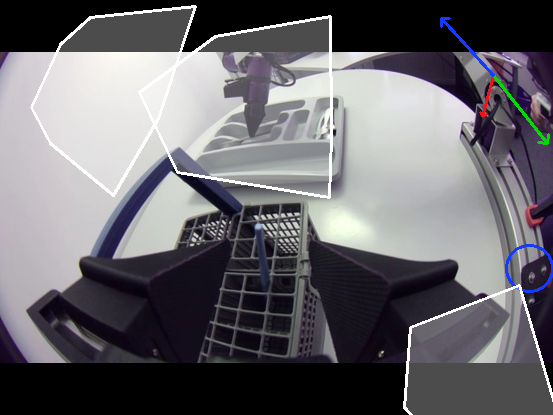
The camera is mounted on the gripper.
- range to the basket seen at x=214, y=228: 0.195 metres.
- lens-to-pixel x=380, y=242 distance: 0.217 metres.
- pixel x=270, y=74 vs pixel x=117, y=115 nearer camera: Pixel x=270, y=74.
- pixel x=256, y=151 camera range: 0.410 metres.
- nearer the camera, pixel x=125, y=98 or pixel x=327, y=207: Pixel x=327, y=207.
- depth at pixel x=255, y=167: 0.435 metres.
